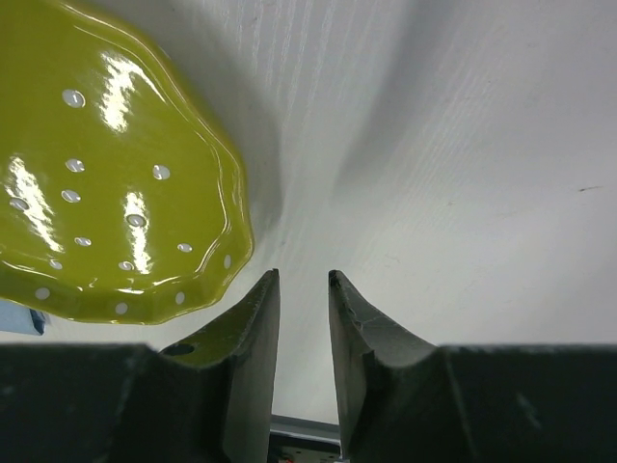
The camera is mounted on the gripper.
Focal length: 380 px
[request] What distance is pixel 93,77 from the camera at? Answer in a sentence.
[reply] Looking through the camera, pixel 93,77 is about 14.0 cm away.
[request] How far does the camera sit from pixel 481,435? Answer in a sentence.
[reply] The distance from the camera to pixel 481,435 is 3.0 cm.
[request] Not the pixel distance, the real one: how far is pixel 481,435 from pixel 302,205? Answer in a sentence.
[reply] In the real scene, pixel 481,435 and pixel 302,205 are separated by 16.4 cm, point to point.
